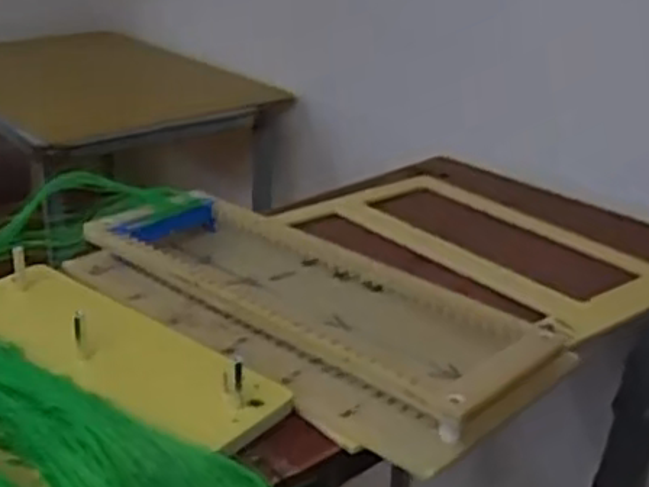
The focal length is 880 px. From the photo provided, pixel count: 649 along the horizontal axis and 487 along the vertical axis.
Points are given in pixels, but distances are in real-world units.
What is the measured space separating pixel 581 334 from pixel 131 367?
0.308 m

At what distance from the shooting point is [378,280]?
0.627m

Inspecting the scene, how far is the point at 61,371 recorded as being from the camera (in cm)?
52.0

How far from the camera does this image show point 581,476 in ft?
2.942

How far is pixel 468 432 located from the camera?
48.7cm

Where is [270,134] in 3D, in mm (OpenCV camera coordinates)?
(-74, -149, 1199)

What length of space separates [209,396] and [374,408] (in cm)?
9.7

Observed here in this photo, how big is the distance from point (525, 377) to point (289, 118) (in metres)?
0.723

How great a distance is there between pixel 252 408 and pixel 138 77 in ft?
2.551

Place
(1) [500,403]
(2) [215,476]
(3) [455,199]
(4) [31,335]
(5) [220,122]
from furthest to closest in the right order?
(5) [220,122], (3) [455,199], (4) [31,335], (1) [500,403], (2) [215,476]

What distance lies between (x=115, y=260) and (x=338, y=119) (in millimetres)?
582

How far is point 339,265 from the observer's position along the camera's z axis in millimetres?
642

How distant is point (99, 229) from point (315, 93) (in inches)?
22.36

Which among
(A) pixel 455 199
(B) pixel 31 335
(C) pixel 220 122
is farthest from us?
(C) pixel 220 122

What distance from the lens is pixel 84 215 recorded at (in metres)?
0.702

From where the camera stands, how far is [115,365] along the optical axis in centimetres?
53.0

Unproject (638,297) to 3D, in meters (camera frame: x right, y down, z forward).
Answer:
(0.224, 0.039, 0.653)

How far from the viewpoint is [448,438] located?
486 millimetres

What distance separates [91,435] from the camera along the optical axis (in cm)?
42.9

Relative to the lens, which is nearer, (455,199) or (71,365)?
(71,365)

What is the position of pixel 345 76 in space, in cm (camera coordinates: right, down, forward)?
(2.7, -21.5, 113.4)

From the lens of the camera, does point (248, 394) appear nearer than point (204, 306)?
Yes

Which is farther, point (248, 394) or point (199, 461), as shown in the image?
point (248, 394)
